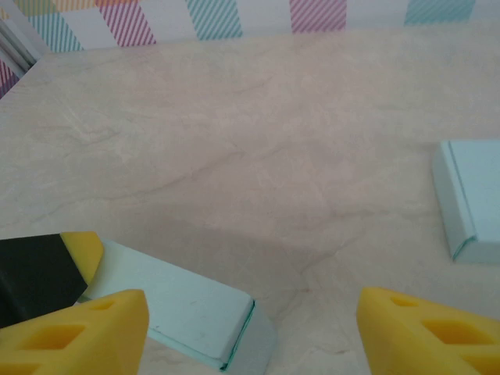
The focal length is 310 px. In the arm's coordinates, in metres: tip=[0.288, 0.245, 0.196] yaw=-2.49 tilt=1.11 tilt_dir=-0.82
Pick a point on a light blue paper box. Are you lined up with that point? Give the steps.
Light blue paper box: pixel (466, 166)
Going straight down, the gripper lands at: (299, 372)
Error right in the picture ≈ 0.162 m
Error up in the picture ≈ 0.145 m
Picture right, in the arm's axes = (cos(yaw), sin(yaw)) = (cos(-2.49), sin(-2.49)) = (-0.795, -0.606)
Picture up, in the arm's axes = (-sin(yaw), cos(yaw)) = (0.606, -0.795)
Move = error right · picture right + error up · picture up = 0.162 · (-0.795, -0.606) + 0.145 · (0.606, -0.795) = (-0.041, -0.213) m
Target = tip + move = (0.288, 0.245) + (-0.041, -0.213) = (0.247, 0.032) m
Distance to move = √((-0.041)² + (-0.213)²) = 0.217 m
Lined up (within 0.02 m)? 0.217 ≥ 0.02, so no
